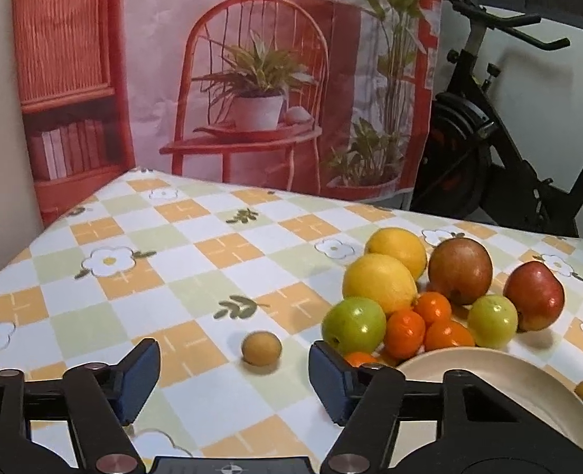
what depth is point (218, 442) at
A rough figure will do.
About 22 cm.
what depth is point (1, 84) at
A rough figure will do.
About 74 cm.
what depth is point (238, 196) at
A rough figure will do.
About 54 cm.
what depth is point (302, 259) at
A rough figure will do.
About 41 cm.
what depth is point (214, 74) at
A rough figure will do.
About 81 cm.
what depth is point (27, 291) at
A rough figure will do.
About 31 cm.
